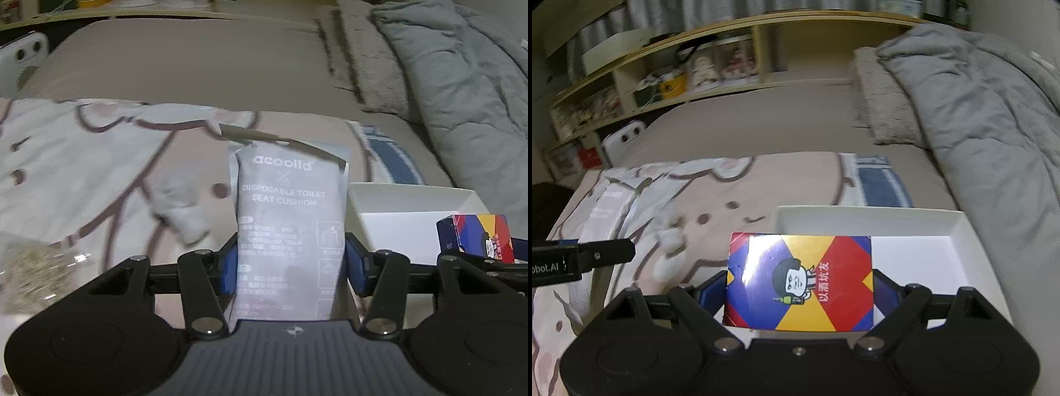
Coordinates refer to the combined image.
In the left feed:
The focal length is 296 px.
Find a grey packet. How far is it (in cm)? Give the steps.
Pixel: (291, 219)
Edges: (237, 222), (344, 222)
Apparent span = 344 - 237 = 107 px
Physical span ≈ 5.1 cm
Depth = focal length × physical span / apparent span = 296 × 5.1 / 107 = 14.1 cm
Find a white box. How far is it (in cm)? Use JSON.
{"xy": [405, 210], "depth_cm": 39.9}
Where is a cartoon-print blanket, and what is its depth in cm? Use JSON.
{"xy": [76, 167], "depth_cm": 29.8}
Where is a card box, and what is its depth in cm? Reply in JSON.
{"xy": [477, 236], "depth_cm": 18.0}
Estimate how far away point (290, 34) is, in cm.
83.8
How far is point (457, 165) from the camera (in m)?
0.51
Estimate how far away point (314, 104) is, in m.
0.60
